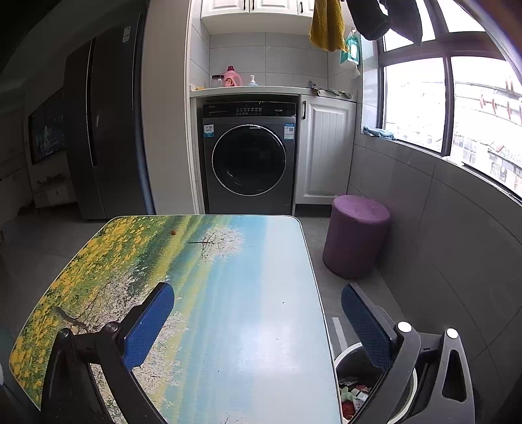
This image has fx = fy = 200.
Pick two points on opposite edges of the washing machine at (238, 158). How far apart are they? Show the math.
Actual span ≈ 59.7 cm
Edge pixels: (204, 158), (295, 158)
Span in the image = 295 − 204 = 91 px
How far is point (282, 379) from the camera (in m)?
0.187
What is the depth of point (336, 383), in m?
0.173
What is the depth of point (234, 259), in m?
0.384
